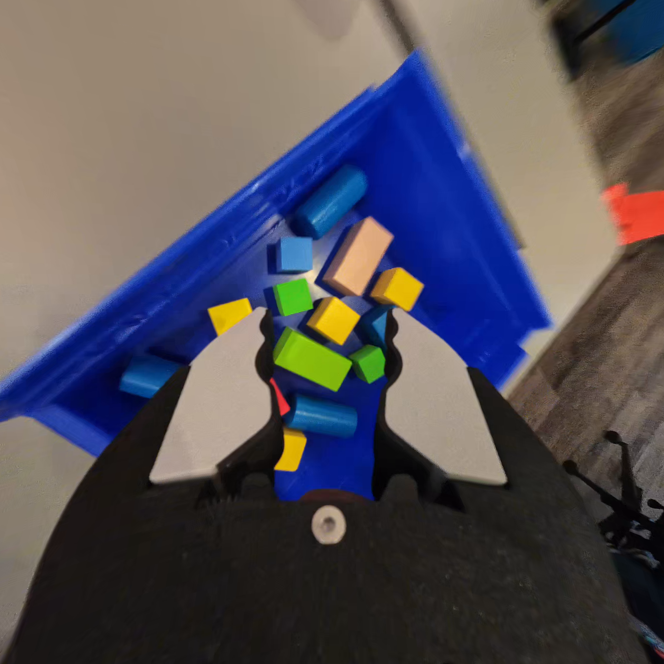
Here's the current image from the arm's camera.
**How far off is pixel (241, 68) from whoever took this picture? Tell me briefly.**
Roughly 214 millimeters from the viewpoint.

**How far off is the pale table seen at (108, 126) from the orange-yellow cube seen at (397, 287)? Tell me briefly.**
approx 243 millimeters

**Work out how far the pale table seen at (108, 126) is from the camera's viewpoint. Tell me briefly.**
That's 192 millimeters.

